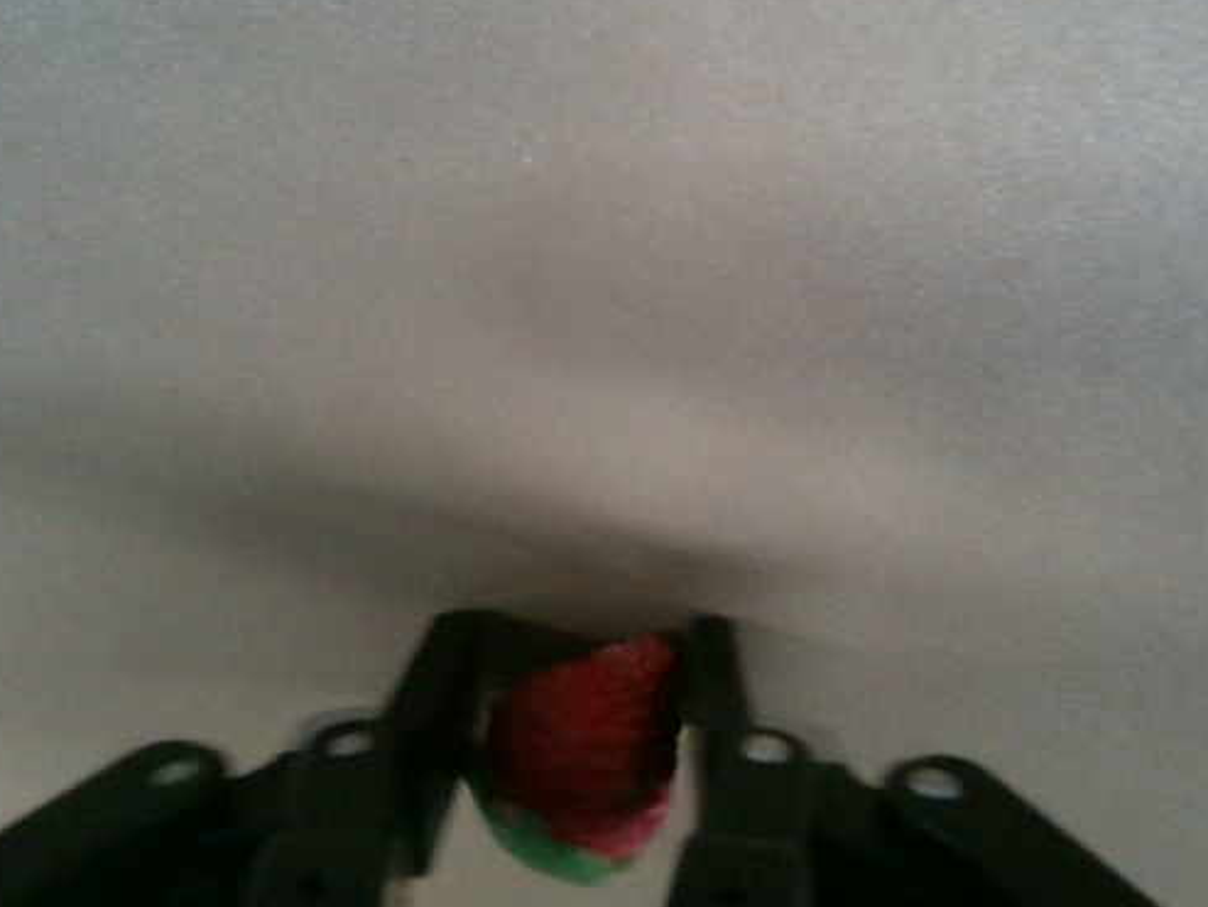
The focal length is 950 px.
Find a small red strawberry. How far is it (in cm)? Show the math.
Pixel: (572, 778)
Endpoints: (575, 660), (575, 881)
Span in the image = 881 - 660 = 221 px
Real span ~ 3.3 cm
Depth = focal length * real span / span in the image = 950 * 3.3 / 221 = 14.2 cm
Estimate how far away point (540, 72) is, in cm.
12.6
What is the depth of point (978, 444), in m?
0.137
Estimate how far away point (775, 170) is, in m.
0.128
